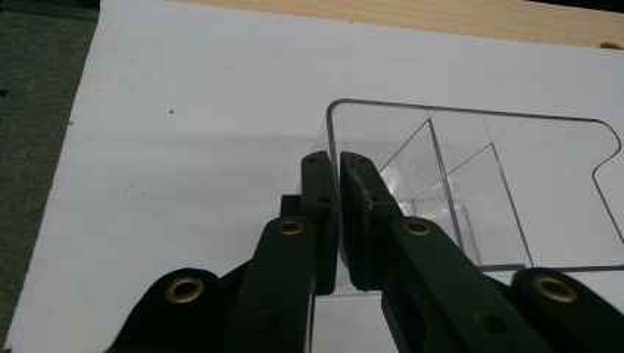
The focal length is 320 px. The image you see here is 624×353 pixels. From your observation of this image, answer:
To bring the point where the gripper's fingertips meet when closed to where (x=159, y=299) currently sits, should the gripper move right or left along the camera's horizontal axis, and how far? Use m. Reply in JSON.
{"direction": "left", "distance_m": 0.037}

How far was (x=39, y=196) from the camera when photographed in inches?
32.19

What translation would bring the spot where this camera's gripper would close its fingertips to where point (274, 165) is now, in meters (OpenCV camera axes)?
(-0.035, -0.010, 0.102)

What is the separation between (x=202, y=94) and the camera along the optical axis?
22.6 centimetres

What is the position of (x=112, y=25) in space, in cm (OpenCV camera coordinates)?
(-14.9, -11.3, 23.6)

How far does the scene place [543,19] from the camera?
1.263ft

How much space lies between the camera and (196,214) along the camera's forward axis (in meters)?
0.190

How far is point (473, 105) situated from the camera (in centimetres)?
27.1

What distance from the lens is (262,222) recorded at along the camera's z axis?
0.195 metres

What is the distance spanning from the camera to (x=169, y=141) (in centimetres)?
20.6

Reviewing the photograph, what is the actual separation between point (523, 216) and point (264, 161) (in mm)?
192

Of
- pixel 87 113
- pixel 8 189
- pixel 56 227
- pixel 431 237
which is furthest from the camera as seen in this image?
pixel 8 189

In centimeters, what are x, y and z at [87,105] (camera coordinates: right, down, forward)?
(-14.5, -4.6, 20.5)

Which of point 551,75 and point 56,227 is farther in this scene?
point 551,75

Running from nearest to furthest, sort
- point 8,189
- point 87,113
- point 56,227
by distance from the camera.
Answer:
point 56,227
point 87,113
point 8,189

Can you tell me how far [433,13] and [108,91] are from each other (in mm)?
325

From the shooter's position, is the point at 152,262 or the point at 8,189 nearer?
the point at 152,262

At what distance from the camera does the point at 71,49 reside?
1.008m

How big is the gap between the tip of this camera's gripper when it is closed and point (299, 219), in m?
0.037

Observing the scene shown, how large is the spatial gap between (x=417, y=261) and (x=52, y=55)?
4.279ft

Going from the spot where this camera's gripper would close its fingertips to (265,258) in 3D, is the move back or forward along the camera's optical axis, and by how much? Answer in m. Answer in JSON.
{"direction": "back", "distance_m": 0.046}

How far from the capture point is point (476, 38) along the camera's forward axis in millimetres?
310

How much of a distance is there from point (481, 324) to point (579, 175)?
0.286 meters

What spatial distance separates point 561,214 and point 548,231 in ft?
0.074

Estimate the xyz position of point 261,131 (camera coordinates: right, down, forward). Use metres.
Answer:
(-0.036, -0.031, 0.222)

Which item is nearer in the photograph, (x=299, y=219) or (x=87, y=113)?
(x=299, y=219)

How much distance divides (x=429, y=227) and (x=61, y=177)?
20.3 cm
